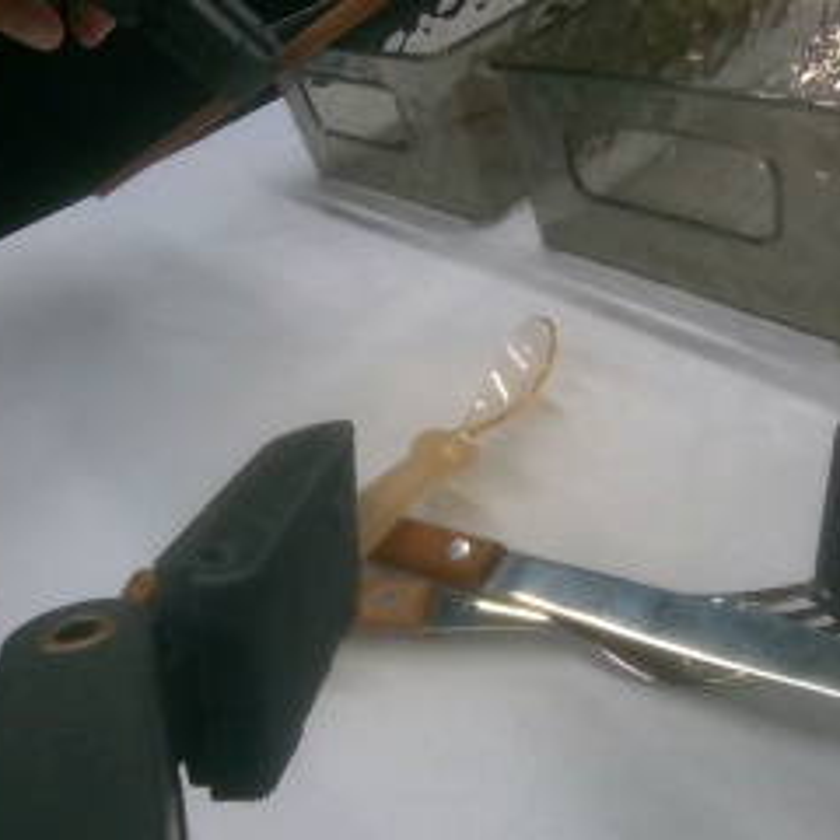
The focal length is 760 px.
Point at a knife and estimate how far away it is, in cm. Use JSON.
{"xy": [754, 642], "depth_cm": 16.5}
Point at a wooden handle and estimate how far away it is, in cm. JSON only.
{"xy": [456, 558], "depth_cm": 19.5}
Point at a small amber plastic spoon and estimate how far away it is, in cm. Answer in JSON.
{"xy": [442, 449], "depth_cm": 21.4}
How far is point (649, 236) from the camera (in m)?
0.26
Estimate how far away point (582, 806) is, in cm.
15.9
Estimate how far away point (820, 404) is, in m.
0.22
